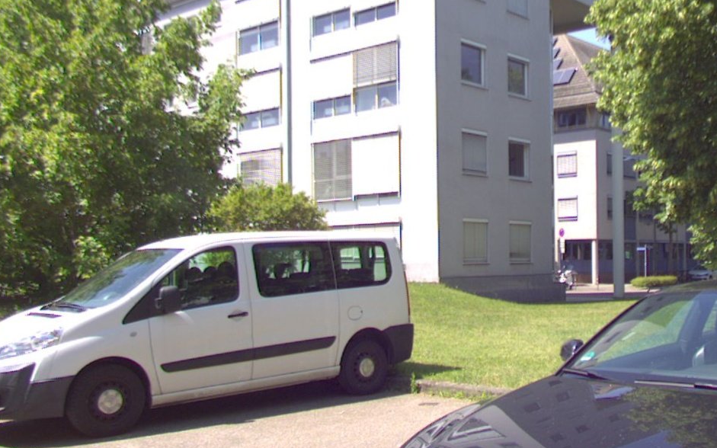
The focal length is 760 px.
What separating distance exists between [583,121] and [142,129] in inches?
1882

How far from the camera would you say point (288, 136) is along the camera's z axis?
3021 cm

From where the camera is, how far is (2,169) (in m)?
14.8

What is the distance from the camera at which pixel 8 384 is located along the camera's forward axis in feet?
22.5

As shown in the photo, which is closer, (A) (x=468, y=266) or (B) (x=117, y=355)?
(B) (x=117, y=355)

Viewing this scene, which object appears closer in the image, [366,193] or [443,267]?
[443,267]

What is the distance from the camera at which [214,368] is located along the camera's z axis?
785cm

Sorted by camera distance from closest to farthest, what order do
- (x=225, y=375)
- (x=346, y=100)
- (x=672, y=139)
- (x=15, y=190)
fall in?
(x=225, y=375) → (x=672, y=139) → (x=15, y=190) → (x=346, y=100)

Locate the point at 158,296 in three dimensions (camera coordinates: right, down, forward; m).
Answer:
(-1.87, 0.68, 7.53)

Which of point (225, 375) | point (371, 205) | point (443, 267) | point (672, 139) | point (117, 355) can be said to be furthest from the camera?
point (371, 205)

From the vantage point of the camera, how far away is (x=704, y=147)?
38.1ft

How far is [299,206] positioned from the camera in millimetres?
24354

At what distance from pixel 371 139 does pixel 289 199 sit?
14.5ft

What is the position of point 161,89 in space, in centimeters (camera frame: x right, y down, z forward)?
(-353, -236, 1455)

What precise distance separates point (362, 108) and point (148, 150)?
13689 millimetres

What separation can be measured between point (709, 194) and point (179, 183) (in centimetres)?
983

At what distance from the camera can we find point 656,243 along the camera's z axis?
183 ft

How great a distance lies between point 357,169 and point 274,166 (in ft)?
14.6

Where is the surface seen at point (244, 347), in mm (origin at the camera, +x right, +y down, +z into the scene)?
(-1144, 1247, 8027)

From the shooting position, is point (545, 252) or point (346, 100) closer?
point (545, 252)

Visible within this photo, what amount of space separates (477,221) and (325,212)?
583 centimetres

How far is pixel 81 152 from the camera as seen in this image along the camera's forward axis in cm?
1447

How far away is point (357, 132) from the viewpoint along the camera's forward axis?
2762 cm
